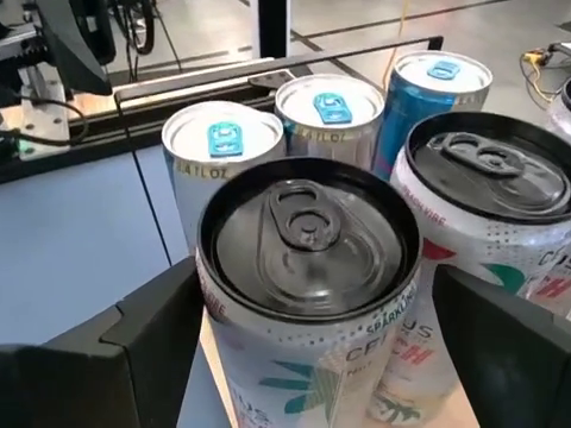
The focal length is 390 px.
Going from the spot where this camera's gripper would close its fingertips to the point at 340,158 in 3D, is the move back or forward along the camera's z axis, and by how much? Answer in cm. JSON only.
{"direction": "forward", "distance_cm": 6.4}

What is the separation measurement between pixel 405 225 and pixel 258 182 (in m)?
0.041

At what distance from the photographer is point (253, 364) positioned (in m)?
0.092

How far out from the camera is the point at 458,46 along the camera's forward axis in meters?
2.869

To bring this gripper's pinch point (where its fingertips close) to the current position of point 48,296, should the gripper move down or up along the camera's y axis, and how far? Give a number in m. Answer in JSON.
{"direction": "down", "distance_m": 0.049}

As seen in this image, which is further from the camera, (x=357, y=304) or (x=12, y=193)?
(x=12, y=193)

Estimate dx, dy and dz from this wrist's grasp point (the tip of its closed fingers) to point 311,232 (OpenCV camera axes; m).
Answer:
(-0.006, -0.015, -0.015)

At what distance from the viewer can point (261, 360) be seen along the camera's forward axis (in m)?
0.089

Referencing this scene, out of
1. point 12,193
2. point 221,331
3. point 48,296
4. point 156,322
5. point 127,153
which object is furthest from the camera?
point 127,153

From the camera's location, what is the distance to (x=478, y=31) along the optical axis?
3108mm

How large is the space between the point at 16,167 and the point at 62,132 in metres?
0.063

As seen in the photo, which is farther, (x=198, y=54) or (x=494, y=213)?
(x=198, y=54)

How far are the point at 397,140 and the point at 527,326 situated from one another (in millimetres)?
163

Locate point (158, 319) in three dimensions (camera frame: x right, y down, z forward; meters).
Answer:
(-0.024, 0.020, 0.073)

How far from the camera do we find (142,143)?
1.519 ft

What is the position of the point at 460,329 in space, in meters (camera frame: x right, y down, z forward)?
(0.042, 0.028, 0.091)

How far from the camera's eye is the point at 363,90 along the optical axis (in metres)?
0.190

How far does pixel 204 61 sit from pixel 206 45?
0.267 meters

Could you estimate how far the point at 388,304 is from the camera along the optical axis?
0.269 ft

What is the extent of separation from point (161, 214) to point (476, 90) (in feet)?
0.984

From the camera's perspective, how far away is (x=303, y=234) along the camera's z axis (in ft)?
0.307

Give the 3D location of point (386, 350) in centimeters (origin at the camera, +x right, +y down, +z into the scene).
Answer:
(2.5, 3.4, 9.7)

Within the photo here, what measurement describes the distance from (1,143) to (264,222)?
0.440 m

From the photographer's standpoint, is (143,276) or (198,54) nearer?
(143,276)

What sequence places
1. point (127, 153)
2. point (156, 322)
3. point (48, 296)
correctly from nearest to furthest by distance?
point (156, 322) < point (48, 296) < point (127, 153)

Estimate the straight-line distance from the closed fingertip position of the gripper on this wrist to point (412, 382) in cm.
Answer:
8.4

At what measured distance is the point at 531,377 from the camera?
0.226 ft
